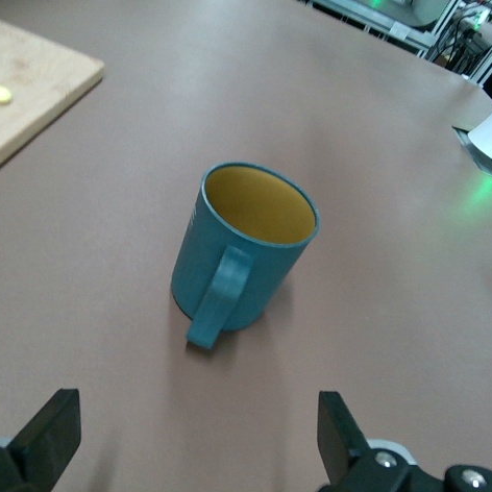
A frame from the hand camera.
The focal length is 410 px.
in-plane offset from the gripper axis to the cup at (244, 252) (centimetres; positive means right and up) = (2.1, 5.2)
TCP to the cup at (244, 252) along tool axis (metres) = 0.074
